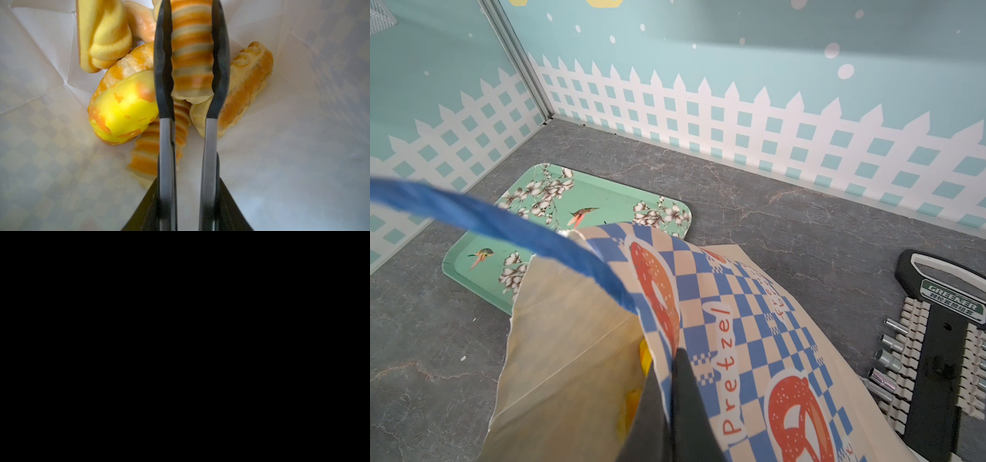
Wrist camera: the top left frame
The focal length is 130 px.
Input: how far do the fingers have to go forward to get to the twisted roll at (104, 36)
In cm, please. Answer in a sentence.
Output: The gripper's remaining advance to be level with the twisted roll at (104, 36) is 9.4 cm.
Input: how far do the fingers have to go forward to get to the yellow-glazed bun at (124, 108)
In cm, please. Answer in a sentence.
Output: The gripper's remaining advance to be level with the yellow-glazed bun at (124, 108) is 6.5 cm.
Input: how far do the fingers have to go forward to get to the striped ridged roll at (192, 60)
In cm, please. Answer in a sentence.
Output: The gripper's remaining advance to be level with the striped ridged roll at (192, 60) is 5.9 cm.
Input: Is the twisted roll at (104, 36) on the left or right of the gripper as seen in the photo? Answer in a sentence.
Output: In this image, the twisted roll at (104, 36) sits on the gripper's left.
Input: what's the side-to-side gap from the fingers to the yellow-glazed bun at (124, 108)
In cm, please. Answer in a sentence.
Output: The lateral shift required before the jaws line up with the yellow-glazed bun at (124, 108) is 6.7 cm left.
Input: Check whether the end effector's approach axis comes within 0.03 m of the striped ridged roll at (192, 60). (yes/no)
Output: no
